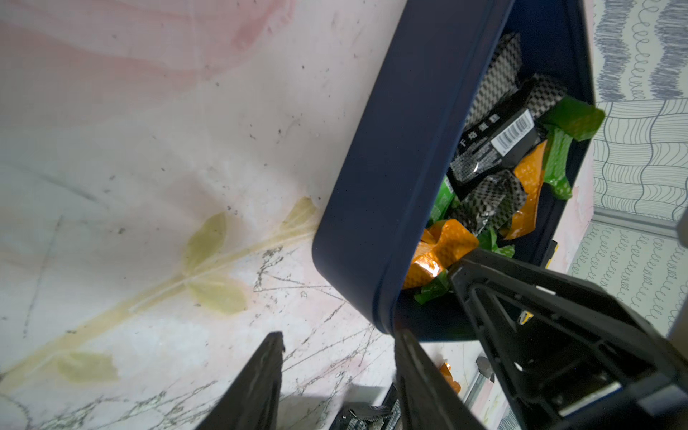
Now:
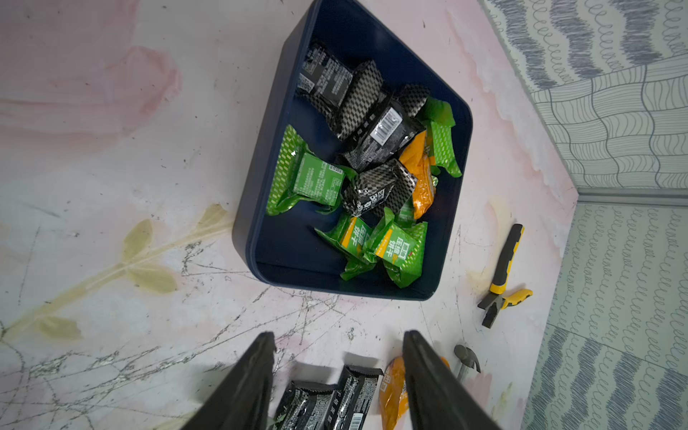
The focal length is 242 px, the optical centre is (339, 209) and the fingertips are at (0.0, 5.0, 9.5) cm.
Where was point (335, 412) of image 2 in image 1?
out of view
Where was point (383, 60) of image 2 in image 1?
[530, 34]
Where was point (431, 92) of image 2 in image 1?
[570, 88]
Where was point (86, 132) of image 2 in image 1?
[151, 63]
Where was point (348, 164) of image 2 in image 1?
[453, 175]
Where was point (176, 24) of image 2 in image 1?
out of view
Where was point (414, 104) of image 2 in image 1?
[543, 102]
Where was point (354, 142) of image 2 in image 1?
[462, 148]
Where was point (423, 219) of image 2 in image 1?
[513, 241]
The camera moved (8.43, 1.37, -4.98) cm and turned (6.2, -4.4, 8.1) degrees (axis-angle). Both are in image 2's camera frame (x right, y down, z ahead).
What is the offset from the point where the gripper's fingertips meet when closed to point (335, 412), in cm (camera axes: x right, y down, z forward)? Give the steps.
Same point in image 1: out of view, so can't triangulate
Depth ≈ 24.2 cm
Right of the camera ≈ -0.4 cm
Down from the camera ≈ 19.1 cm
From the fingertips = (right, down, depth) - fingertips = (-0.4, 19.1, 24.2) - (0.0, 5.0, 9.5) = (-0.4, 14.1, 14.7) cm
Would closing now pinch that exact spot? no
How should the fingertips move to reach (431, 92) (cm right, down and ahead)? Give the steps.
Same point in image 1: (570, 88)
Lens distortion: small
With the camera's turn undone = (570, 88) rotated by (-6.2, 4.4, -8.1) degrees = (575, 79)
Shift in x = 575 - 431 = 144 px
Pixels from centre = 575 - 339 = 236 px
Depth = (focal length × move right - pixels from centre × move ahead) / shift = (242 × 8.43 - 236 × (-4.98)) / 144 = (2040.06 - (-1175.28)) / 144 = 3215.34 / 144 = 22.3 cm
Right of the camera ≈ 8.6 cm
Down from the camera ≈ -10.2 cm
From the fingertips = (right, down, depth) - fingertips = (8.6, -10.2, 22.3) - (0.0, 5.0, 9.5) = (8.6, -15.2, 12.8) cm
Would closing now pinch that exact spot? no
